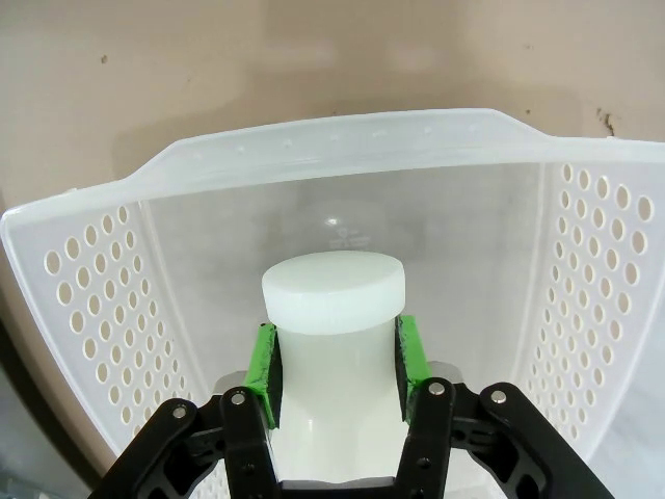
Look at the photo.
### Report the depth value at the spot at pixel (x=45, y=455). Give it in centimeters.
Roughly 26.0 cm.

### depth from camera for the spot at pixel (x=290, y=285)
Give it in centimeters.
The spot at pixel (x=290, y=285) sits about 13.1 cm away.

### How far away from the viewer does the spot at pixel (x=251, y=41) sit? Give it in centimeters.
Roughly 12.9 cm from the viewpoint.

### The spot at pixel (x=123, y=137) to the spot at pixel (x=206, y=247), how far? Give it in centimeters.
Somewhere around 6.4 cm.

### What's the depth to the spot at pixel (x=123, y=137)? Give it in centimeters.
Estimated at 14.4 cm.

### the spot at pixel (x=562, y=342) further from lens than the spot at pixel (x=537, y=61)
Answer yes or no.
Yes.

